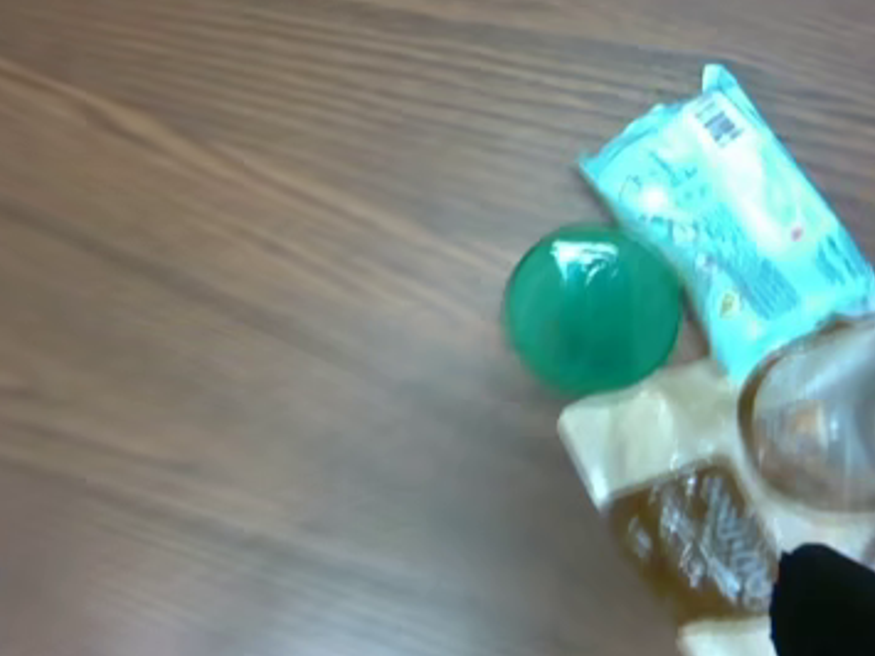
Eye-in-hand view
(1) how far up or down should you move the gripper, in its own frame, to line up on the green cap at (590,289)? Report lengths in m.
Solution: 0.05 m down
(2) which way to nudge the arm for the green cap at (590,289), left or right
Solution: right
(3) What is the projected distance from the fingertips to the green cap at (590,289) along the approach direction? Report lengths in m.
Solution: approximately 0.19 m
